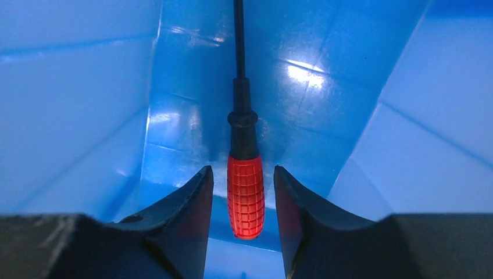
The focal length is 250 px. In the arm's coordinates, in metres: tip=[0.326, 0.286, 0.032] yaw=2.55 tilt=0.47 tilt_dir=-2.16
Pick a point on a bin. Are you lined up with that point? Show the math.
Bin: at (75, 116)
Going straight down, the gripper lands at: (244, 171)
Error right in the image ≈ -0.059 m
Error up in the image ≈ 0.050 m
Image right, in the arm's axes = (cos(yaw), sin(yaw)) = (cos(2.55), sin(2.55)) = (-0.830, 0.558)
Image up, in the arm's axes = (-sin(yaw), cos(yaw)) = (-0.558, -0.830)
Move = error right × image right + error up × image up = -0.059 × (-0.830, 0.558) + 0.050 × (-0.558, -0.830) = (0.021, -0.074) m
Goal = tip + move = (0.326, 0.286) + (0.021, -0.074) = (0.347, 0.212) m
Distance to move = √(0.021² + (-0.074)²) = 0.077 m
Lined up (within 0.02 m)? 0.077 ≥ 0.02, so no
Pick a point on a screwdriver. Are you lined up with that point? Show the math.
Screwdriver: at (244, 195)
Going straight down, the gripper lands at: (244, 171)
Error right in the image ≈ -0.001 m
Error up in the image ≈ -0.008 m
Image right, in the arm's axes = (cos(yaw), sin(yaw)) = (cos(2.55), sin(2.55)) = (-0.830, 0.558)
Image up, in the arm's axes = (-sin(yaw), cos(yaw)) = (-0.558, -0.830)
Move = error right × image right + error up × image up = -0.001 × (-0.830, 0.558) + (-0.008) × (-0.558, -0.830) = (0.005, 0.006) m
Goal = tip + move = (0.326, 0.286) + (0.005, 0.006) = (0.331, 0.292) m
Distance to move = √(0.005² + 0.006²) = 0.008 m
Lined up (within 0.02 m)? 0.008 < 0.02, so yes
